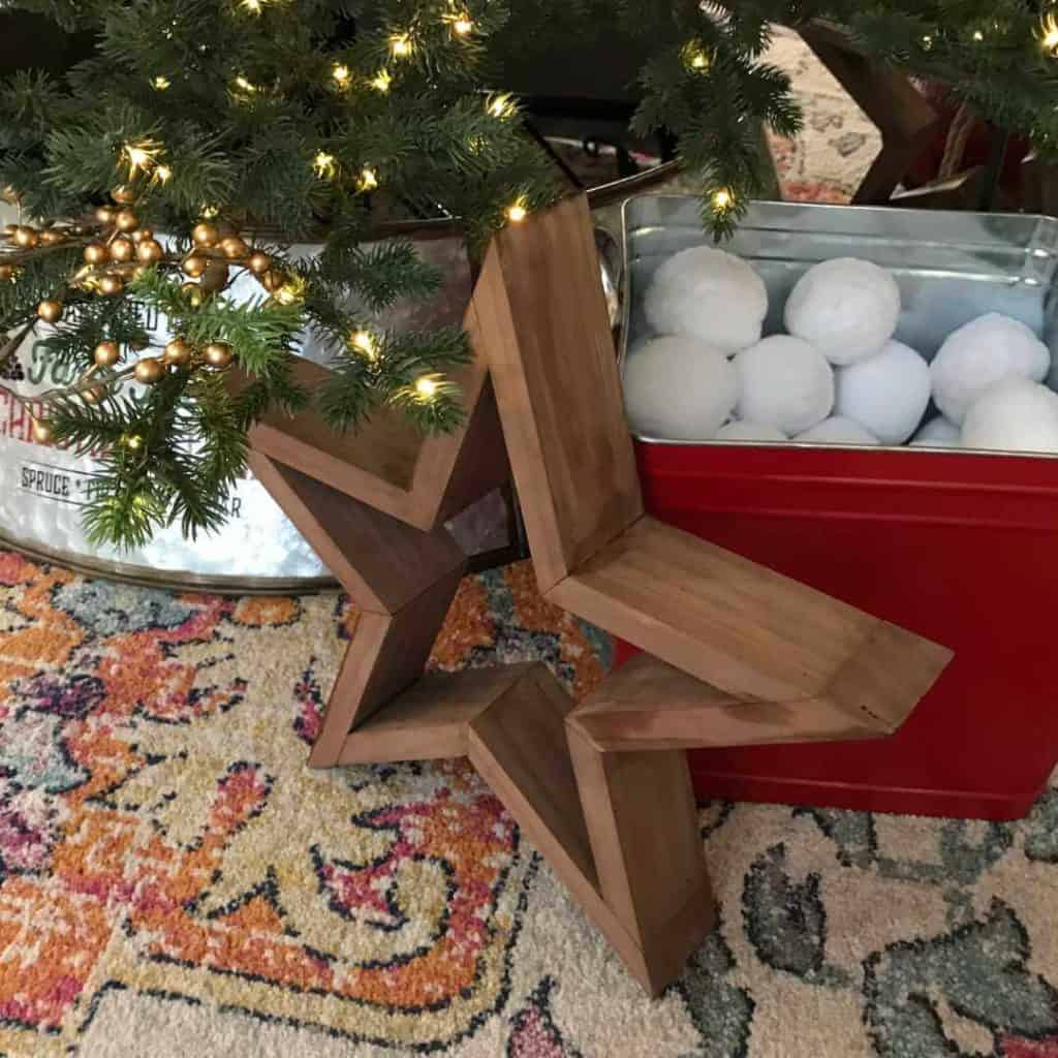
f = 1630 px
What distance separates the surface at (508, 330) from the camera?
803 mm

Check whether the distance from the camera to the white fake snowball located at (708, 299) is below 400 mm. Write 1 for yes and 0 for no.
0

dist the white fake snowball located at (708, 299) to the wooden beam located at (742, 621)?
249 mm

